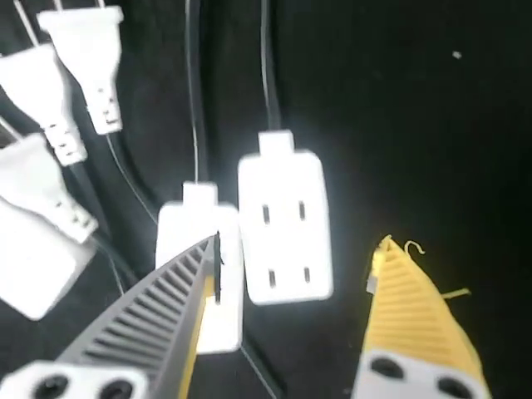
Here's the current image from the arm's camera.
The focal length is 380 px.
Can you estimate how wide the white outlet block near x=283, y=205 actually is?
28 mm.
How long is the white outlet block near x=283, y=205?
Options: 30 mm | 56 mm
56 mm
